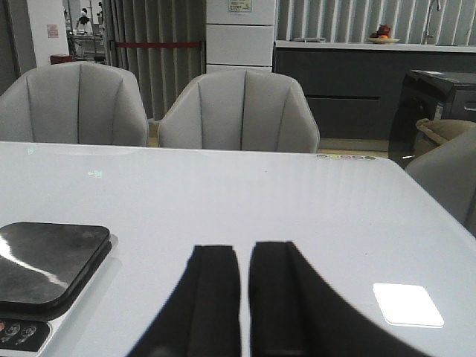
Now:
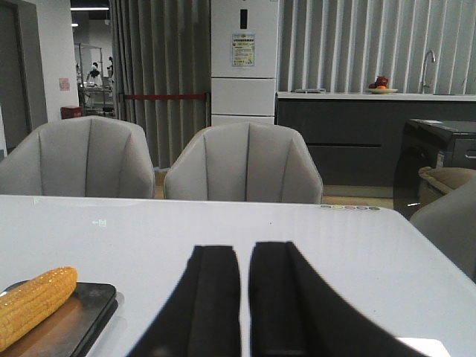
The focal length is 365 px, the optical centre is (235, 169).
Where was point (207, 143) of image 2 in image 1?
[201, 90]
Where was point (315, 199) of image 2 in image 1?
[311, 149]
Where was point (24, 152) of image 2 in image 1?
[12, 98]
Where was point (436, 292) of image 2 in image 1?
[427, 237]
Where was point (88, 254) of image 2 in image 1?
[82, 199]
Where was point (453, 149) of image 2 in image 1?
[452, 101]
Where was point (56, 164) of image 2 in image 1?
[46, 111]
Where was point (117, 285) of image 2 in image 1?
[110, 228]
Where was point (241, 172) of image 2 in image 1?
[236, 122]
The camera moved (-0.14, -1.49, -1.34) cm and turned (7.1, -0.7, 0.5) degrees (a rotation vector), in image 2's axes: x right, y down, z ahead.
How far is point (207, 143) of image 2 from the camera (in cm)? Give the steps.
In image 1: (201, 90)
Lens distortion: small
Without the rotation = (201, 90) rotated by (-7.1, 0.7, -0.5) degrees = (206, 137)
Shift in y = 137 - 143 = -6 px, too small to triangulate
Estimated depth ~ 116.4 cm
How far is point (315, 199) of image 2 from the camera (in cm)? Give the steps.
In image 1: (311, 149)
Lens distortion: small
Without the rotation = (311, 149) rotated by (-7.1, 0.7, -0.5) degrees = (316, 194)
Shift in y = 194 - 199 = -5 px, too small to triangulate
Estimated depth ~ 102.1 cm
